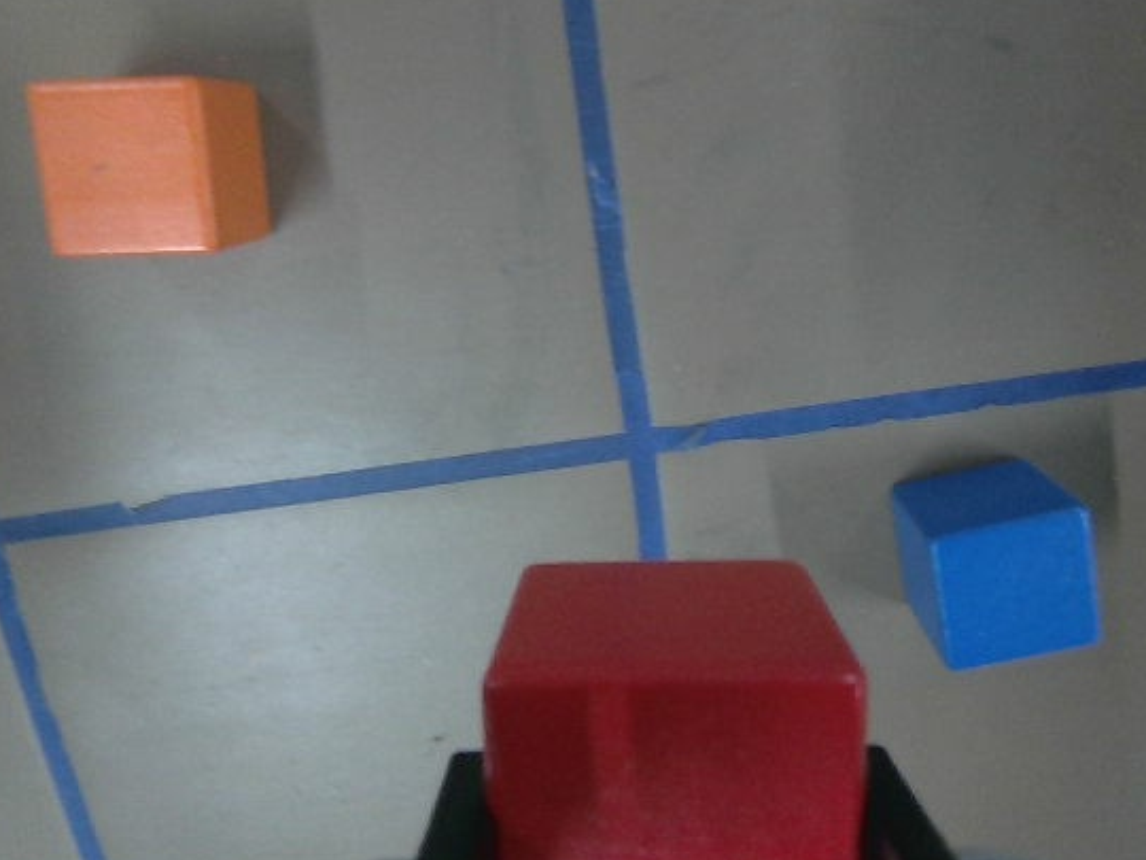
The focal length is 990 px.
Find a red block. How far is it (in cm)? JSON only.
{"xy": [675, 706], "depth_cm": 12.6}
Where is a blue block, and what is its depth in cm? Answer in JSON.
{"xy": [996, 540], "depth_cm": 30.4}
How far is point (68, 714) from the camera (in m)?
0.386
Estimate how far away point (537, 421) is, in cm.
34.8
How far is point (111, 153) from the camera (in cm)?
27.6
